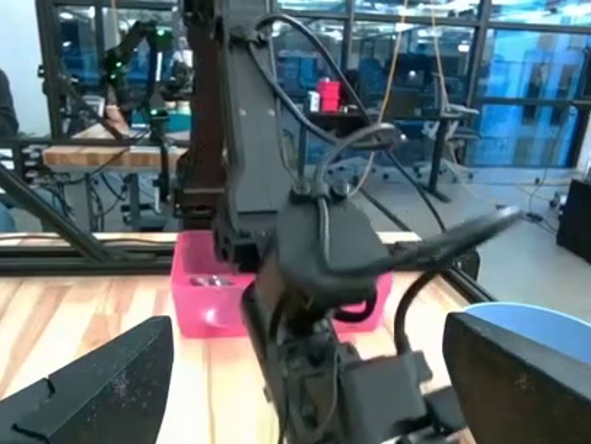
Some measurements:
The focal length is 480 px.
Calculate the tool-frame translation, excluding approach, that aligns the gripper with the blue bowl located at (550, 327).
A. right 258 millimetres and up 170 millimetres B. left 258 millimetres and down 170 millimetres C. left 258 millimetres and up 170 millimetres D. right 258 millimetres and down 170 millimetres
D.
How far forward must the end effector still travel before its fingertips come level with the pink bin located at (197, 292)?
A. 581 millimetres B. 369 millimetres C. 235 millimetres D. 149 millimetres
B.
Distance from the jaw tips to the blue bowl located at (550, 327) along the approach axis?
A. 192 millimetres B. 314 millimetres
B.
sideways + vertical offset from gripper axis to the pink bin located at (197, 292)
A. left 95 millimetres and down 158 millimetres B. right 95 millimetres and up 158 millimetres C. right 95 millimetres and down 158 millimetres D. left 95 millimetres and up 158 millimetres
A.
